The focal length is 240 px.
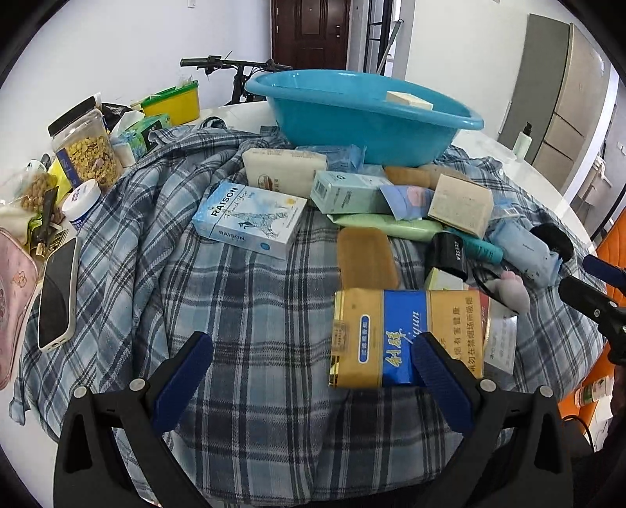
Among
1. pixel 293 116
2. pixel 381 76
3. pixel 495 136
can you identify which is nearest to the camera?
pixel 293 116

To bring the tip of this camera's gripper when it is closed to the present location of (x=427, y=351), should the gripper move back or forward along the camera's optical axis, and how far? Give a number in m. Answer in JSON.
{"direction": "back", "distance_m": 0.036}

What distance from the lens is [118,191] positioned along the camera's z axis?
227 millimetres

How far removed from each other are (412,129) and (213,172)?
0.218m

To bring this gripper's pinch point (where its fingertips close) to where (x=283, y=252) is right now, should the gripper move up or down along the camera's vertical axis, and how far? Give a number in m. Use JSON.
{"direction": "up", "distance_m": 0.044}

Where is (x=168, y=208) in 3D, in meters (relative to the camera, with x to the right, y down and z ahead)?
(-0.141, -0.055, 0.200)

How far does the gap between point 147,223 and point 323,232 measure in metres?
0.176

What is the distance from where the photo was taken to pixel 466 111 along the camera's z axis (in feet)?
0.832

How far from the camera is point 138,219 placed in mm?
184

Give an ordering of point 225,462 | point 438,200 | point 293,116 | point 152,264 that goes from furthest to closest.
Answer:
point 293,116 → point 438,200 → point 152,264 → point 225,462

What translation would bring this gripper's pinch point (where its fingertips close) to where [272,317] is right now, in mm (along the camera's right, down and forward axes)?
(-28, 2, 35)

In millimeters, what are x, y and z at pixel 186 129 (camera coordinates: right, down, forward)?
(-220, -235, 328)

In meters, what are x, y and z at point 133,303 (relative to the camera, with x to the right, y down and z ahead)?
(-0.143, 0.031, 0.151)

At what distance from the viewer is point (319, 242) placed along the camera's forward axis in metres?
0.210

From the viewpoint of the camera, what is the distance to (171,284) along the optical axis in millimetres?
172

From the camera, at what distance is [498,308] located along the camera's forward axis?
0.472 ft

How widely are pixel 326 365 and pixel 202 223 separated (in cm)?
15.1

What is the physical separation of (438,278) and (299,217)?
4.82 inches

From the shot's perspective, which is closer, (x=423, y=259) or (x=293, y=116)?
(x=423, y=259)

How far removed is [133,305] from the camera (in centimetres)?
15.0

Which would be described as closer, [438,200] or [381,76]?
[438,200]

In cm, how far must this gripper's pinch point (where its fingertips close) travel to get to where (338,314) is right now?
1.6

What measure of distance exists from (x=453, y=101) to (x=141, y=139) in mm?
559

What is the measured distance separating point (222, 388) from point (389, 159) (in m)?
0.280

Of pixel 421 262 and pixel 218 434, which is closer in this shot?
pixel 218 434

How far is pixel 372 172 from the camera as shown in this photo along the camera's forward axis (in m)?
0.247

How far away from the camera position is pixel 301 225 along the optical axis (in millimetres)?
223
